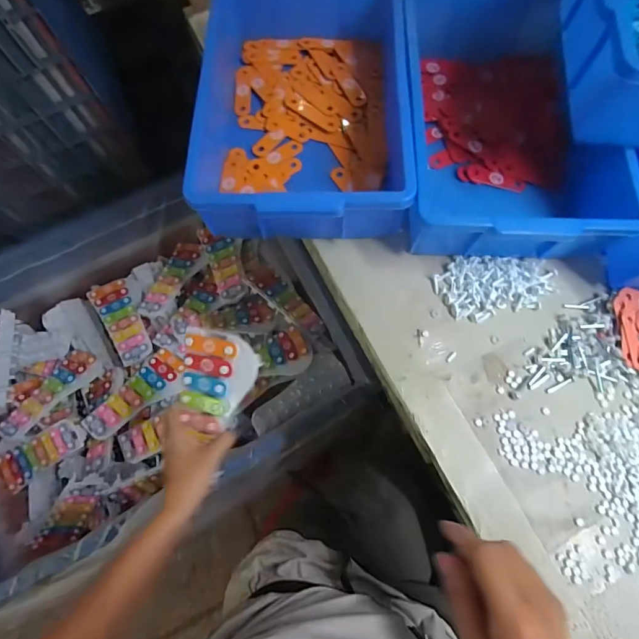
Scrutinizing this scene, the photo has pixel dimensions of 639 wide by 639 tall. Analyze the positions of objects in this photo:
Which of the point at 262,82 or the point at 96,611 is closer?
the point at 96,611

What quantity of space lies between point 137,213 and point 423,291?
2.340 ft

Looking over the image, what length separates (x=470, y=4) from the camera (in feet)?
1.67

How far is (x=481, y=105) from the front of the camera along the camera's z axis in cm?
52.8

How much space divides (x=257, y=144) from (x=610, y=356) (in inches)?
20.47

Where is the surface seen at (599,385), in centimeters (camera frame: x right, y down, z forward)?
(32.0, 7.6, 41.9)

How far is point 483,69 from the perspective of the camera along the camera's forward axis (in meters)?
0.55

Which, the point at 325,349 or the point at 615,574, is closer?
the point at 615,574

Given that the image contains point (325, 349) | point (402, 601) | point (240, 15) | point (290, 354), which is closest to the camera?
point (402, 601)

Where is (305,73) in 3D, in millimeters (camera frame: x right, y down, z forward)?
(-21, -365, 549)

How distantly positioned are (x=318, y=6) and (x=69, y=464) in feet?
3.41

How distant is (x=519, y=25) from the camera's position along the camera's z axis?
514 millimetres

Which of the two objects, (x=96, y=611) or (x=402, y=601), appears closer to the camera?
(x=96, y=611)

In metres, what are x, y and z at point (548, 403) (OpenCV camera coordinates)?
(0.259, 0.095, 0.414)

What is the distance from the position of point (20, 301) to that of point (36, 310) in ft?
0.15

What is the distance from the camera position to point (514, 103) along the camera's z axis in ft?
1.72

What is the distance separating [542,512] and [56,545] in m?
0.94

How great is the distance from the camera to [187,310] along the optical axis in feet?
3.03

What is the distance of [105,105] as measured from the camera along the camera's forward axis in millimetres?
803

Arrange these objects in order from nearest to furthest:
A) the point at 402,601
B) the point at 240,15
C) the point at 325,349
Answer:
the point at 402,601, the point at 240,15, the point at 325,349

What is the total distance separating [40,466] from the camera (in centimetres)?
79.4

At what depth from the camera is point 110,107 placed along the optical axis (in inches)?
32.73

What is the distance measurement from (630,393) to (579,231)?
200 millimetres
